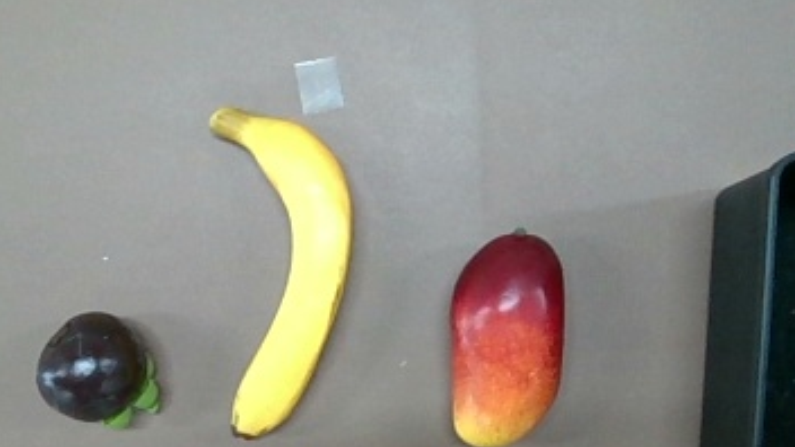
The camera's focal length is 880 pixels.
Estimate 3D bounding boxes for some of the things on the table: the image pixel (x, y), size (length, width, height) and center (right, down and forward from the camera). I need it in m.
- yellow banana: [310, 183], [0.187, 0.076, 0.034], [-0.063, 0.029, 0.505] m

